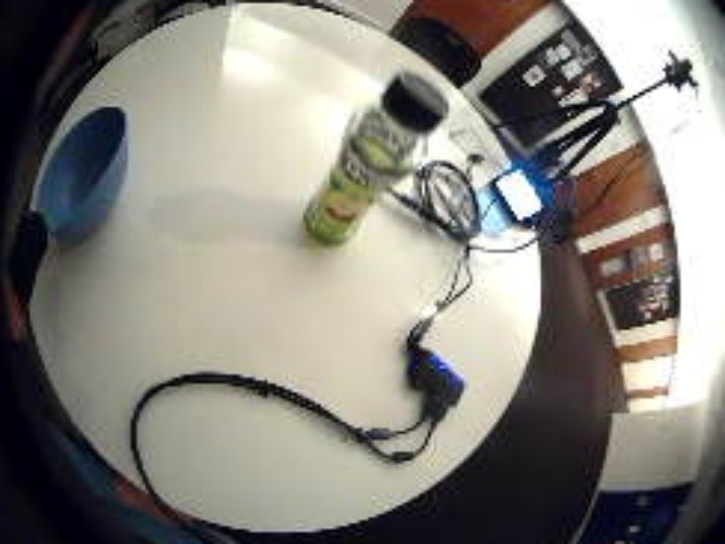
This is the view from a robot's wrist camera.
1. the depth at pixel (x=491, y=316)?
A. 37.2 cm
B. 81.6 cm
A
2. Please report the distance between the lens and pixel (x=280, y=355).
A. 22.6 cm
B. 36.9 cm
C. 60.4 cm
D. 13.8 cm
A
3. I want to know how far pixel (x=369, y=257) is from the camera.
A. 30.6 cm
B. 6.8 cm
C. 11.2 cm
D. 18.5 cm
A
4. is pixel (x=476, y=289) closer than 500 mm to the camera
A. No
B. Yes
B
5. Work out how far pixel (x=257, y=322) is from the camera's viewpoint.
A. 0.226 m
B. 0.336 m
A
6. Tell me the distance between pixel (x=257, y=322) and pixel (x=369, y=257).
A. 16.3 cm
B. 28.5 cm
A
